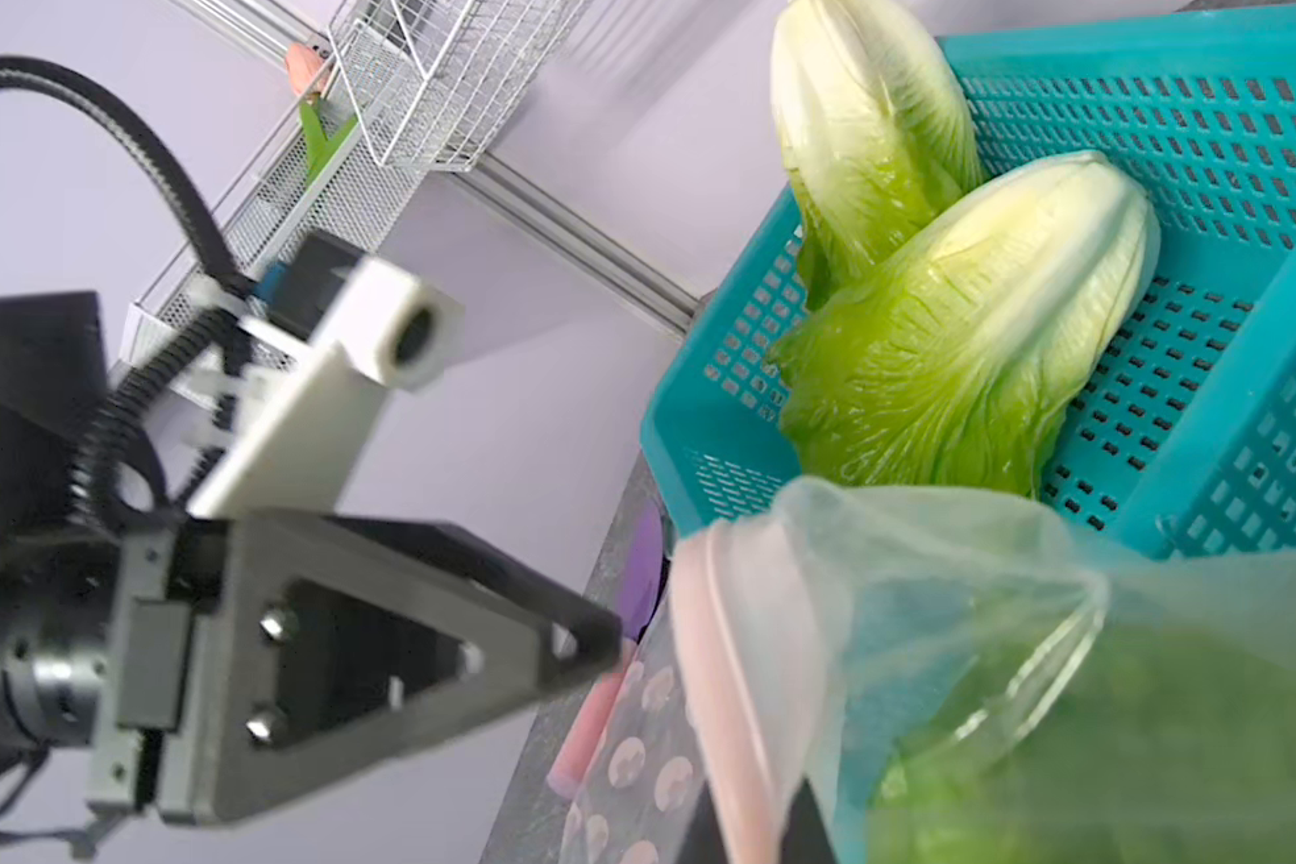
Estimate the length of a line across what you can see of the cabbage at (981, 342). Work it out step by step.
Real span: about 9.8 cm
Edge pixels: (908, 242), (1054, 442)
Span in pixels = sqrt((1054 - 908)^2 + (442 - 242)^2) = 248 px
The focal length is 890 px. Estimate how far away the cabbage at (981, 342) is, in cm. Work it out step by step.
Depth = focal length * real span / span in pixels = 890 * 9.8 / 248 = 35.2 cm
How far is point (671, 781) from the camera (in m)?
0.500
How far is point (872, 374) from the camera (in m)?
0.373
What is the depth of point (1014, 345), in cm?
34.9
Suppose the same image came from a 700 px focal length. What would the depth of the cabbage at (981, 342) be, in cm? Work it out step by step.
Depth = focal length * real span / span in pixels = 700 * 9.8 / 248 = 27.7 cm
